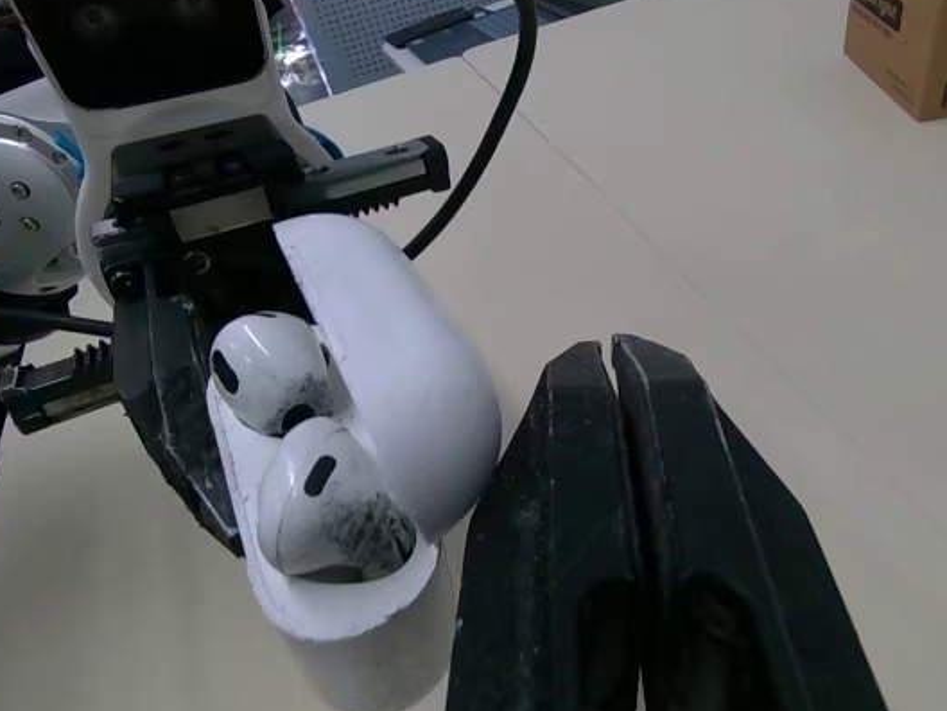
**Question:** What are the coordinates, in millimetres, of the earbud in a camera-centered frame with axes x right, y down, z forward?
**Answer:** (-21, 21, 66)

